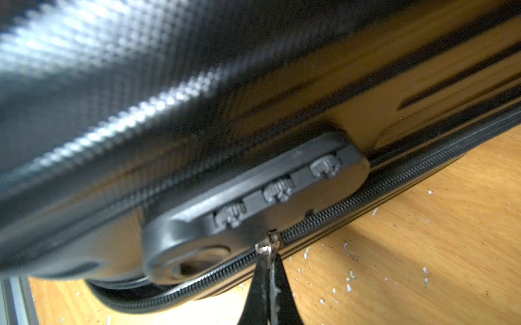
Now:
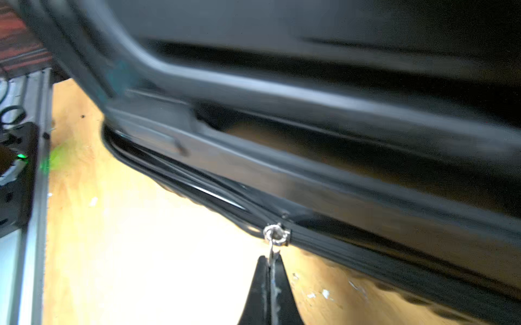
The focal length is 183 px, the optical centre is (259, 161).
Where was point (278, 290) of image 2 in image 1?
on the gripper
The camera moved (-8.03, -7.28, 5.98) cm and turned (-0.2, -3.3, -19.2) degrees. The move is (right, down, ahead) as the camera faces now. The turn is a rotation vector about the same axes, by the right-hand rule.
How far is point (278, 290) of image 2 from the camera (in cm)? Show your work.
Match in image 1: it moves with the camera, so can't triangulate
Depth ≈ 7.2 cm
